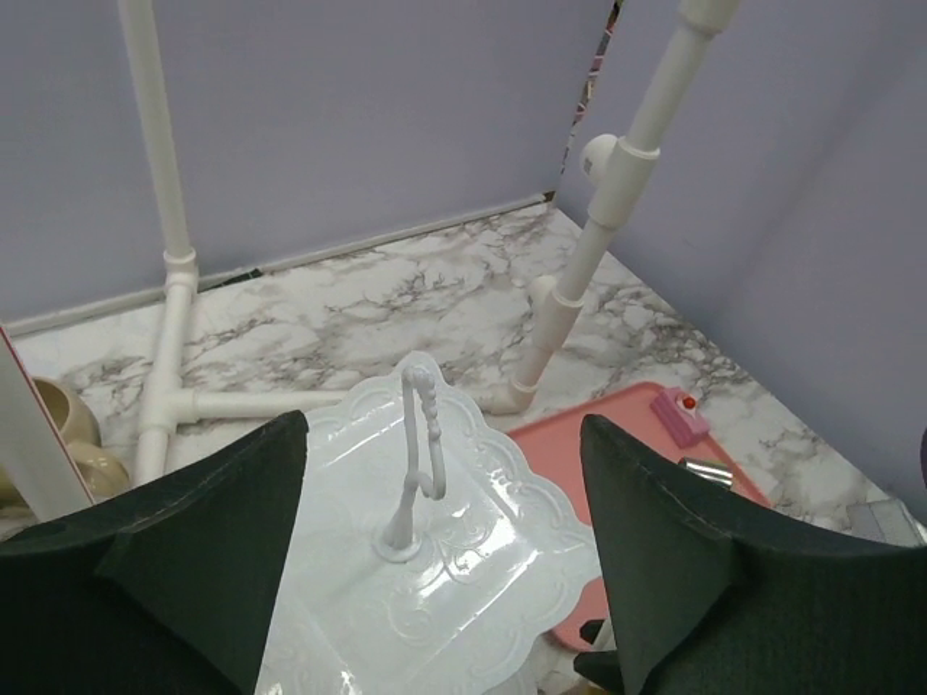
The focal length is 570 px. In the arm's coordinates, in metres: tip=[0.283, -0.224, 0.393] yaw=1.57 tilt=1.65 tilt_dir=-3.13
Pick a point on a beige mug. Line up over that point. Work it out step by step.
Beige mug: pixel (105, 474)
Spot straight below the gripper: (388, 607)
Error right in the picture ≈ -0.214 m
Error up in the picture ≈ 0.150 m
Picture right, in the arm's axes = (cos(yaw), sin(yaw)) = (cos(1.57), sin(1.57)) = (0.001, 1.000)
Picture up, in the arm's axes = (-sin(yaw), cos(yaw)) = (-1.000, 0.001)
Move = error right × picture right + error up × picture up = -0.214 × (0.001, 1.000) + 0.150 × (-1.000, 0.001) = (-0.150, -0.214) m
New position = tip + move = (0.283, -0.224) + (-0.150, -0.214) = (0.133, -0.438) m
Length of the move = √((-0.150)² + (-0.214)²) = 0.261 m
Lined up before the move (within 0.02 m)? 0.261 ≥ 0.02, so no
